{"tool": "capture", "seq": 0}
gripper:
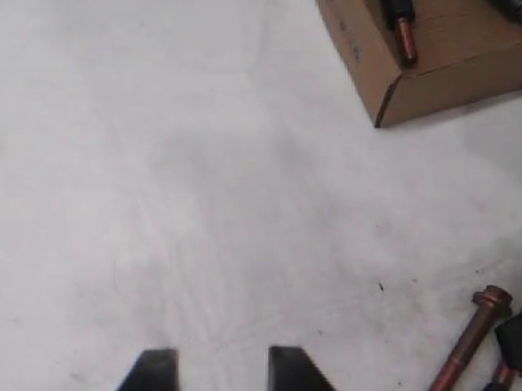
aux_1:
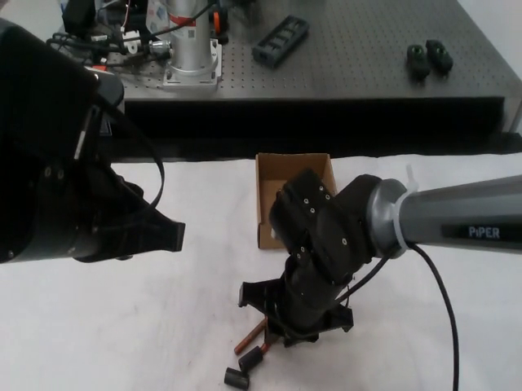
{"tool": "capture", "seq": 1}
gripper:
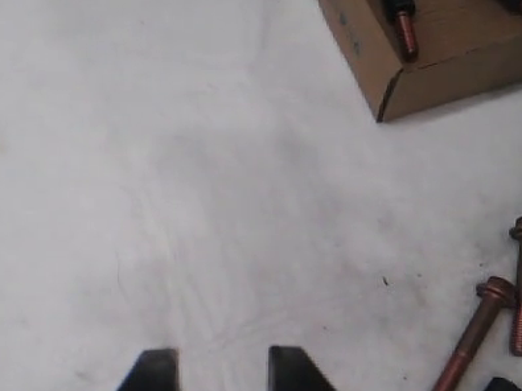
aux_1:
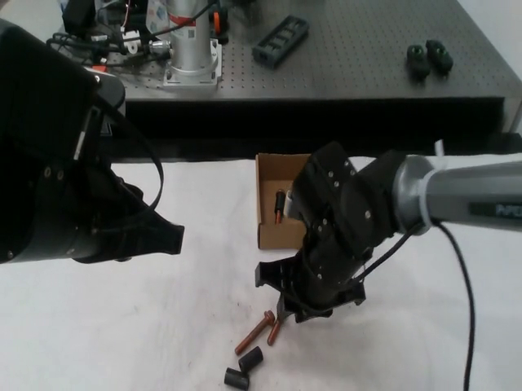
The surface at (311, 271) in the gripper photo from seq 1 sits 34.5 centimetres from the camera.
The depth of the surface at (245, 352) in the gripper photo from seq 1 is 32.7 centimetres.
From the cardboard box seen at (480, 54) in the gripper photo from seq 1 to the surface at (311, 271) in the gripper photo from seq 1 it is 14.4 centimetres.
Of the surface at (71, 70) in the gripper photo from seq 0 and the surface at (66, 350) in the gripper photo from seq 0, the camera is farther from the surface at (71, 70) in the gripper photo from seq 0.
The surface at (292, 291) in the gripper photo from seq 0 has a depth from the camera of 34.2 centimetres.
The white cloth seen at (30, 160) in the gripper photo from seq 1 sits 36.6 centimetres from the camera.
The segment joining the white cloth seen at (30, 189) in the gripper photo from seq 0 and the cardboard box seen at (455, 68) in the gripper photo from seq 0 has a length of 23.8 centimetres.
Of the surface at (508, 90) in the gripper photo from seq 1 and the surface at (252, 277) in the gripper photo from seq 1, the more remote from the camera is the surface at (508, 90) in the gripper photo from seq 1.
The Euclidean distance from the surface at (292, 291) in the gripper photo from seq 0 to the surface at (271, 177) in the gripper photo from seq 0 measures 6.7 centimetres.
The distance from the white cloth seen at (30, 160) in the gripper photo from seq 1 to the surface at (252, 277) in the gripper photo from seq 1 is 14.4 centimetres.
